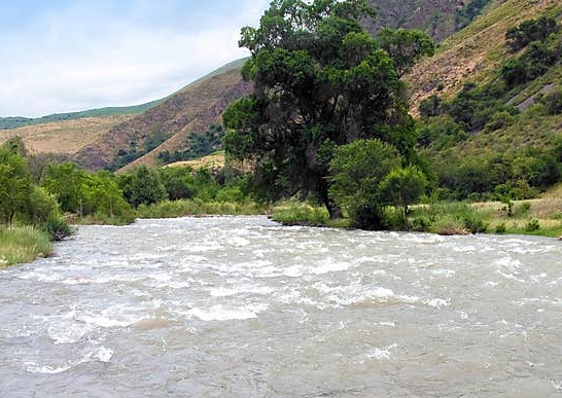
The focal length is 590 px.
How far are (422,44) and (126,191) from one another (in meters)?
48.6

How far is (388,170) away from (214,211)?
42.8m

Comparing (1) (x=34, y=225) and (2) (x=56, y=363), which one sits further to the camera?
(1) (x=34, y=225)

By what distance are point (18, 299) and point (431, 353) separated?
9.62 m

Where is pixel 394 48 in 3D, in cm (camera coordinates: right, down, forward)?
(807, -1061, 4148)

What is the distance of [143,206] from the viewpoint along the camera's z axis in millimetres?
73867

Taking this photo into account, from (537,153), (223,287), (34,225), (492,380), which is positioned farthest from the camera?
(537,153)

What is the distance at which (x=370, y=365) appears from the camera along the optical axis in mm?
7331

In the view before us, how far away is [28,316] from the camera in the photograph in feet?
37.1

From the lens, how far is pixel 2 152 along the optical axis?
42927mm

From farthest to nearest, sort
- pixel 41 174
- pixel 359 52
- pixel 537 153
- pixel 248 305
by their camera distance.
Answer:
pixel 41 174
pixel 537 153
pixel 359 52
pixel 248 305

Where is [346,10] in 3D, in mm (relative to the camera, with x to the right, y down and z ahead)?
(4760, -13562, 42643)

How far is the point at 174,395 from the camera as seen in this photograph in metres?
6.48

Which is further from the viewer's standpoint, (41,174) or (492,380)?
(41,174)

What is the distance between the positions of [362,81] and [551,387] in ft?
109

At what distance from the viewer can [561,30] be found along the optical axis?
7702cm

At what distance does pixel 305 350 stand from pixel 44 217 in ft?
95.1

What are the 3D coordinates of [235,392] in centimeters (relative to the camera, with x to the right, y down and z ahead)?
(-51, 216, 650)

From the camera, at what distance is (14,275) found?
58.8 feet

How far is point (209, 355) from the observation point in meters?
8.06

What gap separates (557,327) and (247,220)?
4389cm

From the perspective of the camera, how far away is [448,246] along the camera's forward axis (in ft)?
70.5

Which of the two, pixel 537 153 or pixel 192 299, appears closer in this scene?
pixel 192 299
